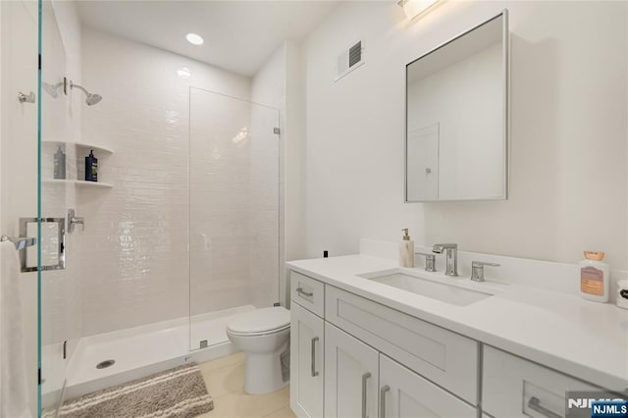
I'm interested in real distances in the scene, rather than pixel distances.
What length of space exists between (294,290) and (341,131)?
3.86 ft

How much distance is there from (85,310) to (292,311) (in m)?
2.04

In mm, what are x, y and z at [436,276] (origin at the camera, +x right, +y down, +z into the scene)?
(549, 302, 1154)

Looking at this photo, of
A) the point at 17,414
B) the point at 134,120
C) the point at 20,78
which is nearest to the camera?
the point at 17,414

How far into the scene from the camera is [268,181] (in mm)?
2586

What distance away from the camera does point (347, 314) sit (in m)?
1.04

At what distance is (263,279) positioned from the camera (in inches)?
103

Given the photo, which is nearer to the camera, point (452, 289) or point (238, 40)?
point (452, 289)

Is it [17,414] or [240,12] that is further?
[240,12]

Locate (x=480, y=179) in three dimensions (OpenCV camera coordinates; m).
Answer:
(0.72, -0.13, 1.12)

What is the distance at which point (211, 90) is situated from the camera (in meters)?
2.81

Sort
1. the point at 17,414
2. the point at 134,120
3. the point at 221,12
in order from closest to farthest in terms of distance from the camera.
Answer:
the point at 17,414, the point at 221,12, the point at 134,120

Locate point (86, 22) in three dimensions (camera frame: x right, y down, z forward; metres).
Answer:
(-1.92, -1.58, 2.17)

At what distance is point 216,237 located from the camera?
2625mm

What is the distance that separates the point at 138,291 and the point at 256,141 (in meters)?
1.86

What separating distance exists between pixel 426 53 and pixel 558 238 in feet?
3.35

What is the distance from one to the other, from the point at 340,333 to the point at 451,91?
4.06ft

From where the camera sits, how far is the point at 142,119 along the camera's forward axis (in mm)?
2461

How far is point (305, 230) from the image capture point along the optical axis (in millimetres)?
2357

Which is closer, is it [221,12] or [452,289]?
[452,289]

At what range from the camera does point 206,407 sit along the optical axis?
5.02ft

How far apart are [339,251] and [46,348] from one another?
5.29 feet

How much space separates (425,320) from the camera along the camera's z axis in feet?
2.43
